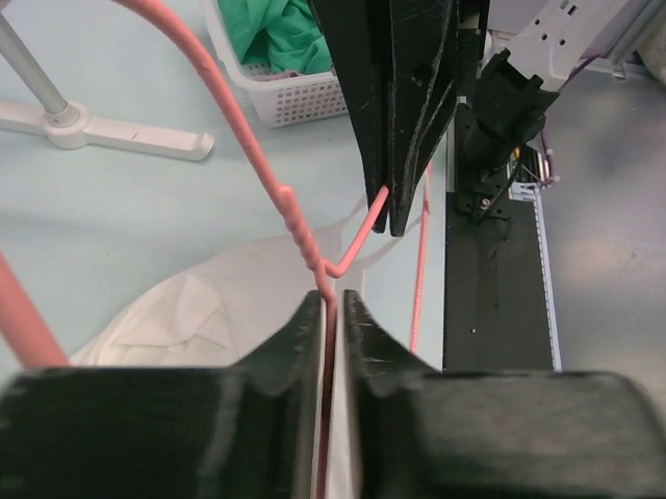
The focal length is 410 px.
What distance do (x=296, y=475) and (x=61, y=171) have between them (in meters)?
0.555

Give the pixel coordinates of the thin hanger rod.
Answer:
(250, 147)

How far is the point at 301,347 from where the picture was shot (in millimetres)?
91

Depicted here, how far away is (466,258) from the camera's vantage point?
485 mm

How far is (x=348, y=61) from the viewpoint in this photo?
0.166 meters

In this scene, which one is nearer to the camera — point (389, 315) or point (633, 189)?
point (389, 315)

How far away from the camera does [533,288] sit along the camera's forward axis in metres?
0.473

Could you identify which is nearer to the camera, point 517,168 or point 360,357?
point 360,357

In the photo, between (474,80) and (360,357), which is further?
(474,80)

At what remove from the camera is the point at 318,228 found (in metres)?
0.490

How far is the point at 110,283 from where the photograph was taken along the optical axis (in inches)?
16.98

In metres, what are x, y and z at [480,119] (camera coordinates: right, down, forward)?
(0.168, -0.157, 0.474)

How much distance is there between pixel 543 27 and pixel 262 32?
1.195ft

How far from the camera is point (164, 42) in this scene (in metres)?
0.624

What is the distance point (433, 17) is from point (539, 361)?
0.394 m

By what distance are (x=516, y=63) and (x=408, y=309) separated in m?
0.285

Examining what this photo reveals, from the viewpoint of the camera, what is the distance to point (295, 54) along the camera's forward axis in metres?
0.557

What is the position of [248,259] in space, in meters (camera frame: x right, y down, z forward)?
(-0.100, 0.007, 0.460)
